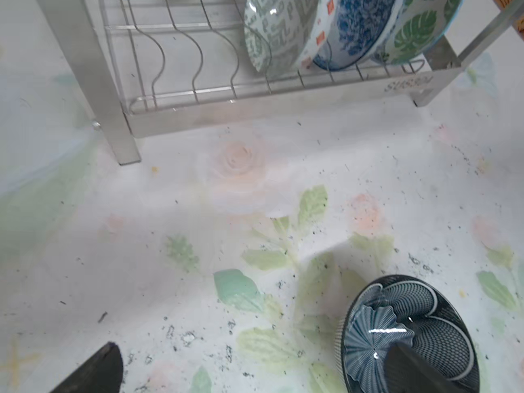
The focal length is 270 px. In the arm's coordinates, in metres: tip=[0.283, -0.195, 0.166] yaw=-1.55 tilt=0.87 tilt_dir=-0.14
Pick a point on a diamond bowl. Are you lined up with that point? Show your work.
Diamond bowl: at (280, 17)
Spot straight below the gripper: (220, 339)
Gap right in the image ~ 0.050 m
Gap up in the image ~ 0.309 m
Image right, in the arm's axes = (cos(yaw), sin(yaw)) = (cos(-1.55), sin(-1.55)) = (0.021, -1.000)
Image up, in the arm's axes = (-sin(yaw), cos(yaw)) = (1.000, 0.021)
Move = gap right * image right + gap up * image up = 0.050 * (0.021, -1.000) + 0.309 * (1.000, 0.021) = (0.310, -0.044) m
Target = tip + move = (0.283, -0.195) + (0.310, -0.044) = (0.593, -0.239) m
Length of the move = sqrt(0.310**2 + (-0.044)**2) = 0.313 m
Lined up (within 0.02 m)? 0.313 >= 0.02, so no
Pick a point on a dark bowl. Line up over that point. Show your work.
Dark bowl: at (435, 328)
Spot straight below the gripper: (220, 339)
Gap right in the image ~ 0.180 m
Gap up in the image ~ 0.007 m
Image right, in the arm's axes = (cos(yaw), sin(yaw)) = (cos(-1.55), sin(-1.55)) = (0.021, -1.000)
Image up, in the arm's axes = (-sin(yaw), cos(yaw)) = (1.000, 0.021)
Move = gap right * image right + gap up * image up = 0.180 * (0.021, -1.000) + 0.007 * (1.000, 0.021) = (0.011, -0.180) m
Target = tip + move = (0.283, -0.195) + (0.011, -0.180) = (0.294, -0.375) m
Length of the move = sqrt(0.011**2 + (-0.180)**2) = 0.180 m
Lined up before moving (within 0.02 m)? 0.180 >= 0.02, so no
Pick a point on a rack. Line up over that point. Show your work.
Rack: at (255, 112)
Spot straight below the gripper: (220, 339)
Gap right in the image ~ 0.022 m
Gap up in the image ~ 0.186 m
Image right, in the arm's axes = (cos(yaw), sin(yaw)) = (cos(-1.55), sin(-1.55)) = (0.021, -1.000)
Image up, in the arm's axes = (-sin(yaw), cos(yaw)) = (1.000, 0.021)
Move = gap right * image right + gap up * image up = 0.022 * (0.021, -1.000) + 0.186 * (1.000, 0.021) = (0.186, -0.018) m
Target = tip + move = (0.283, -0.195) + (0.186, -0.018) = (0.469, -0.213) m
Length of the move = sqrt(0.186**2 + (-0.018)**2) = 0.187 m
Lined up before moving (within 0.02 m)? 0.187 >= 0.02, so no
